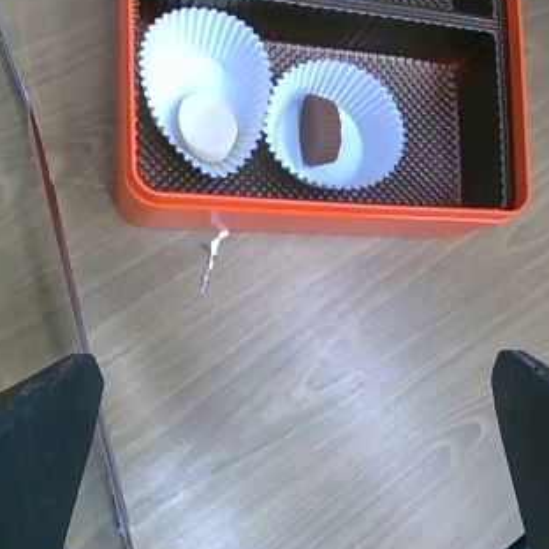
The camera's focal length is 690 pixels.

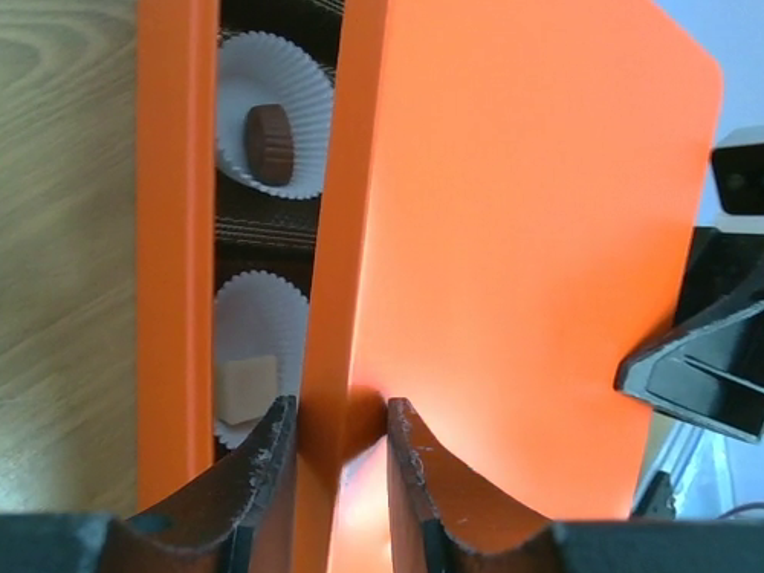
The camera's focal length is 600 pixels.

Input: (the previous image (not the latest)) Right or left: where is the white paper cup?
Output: right
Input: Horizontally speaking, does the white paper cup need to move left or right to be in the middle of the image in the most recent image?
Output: right
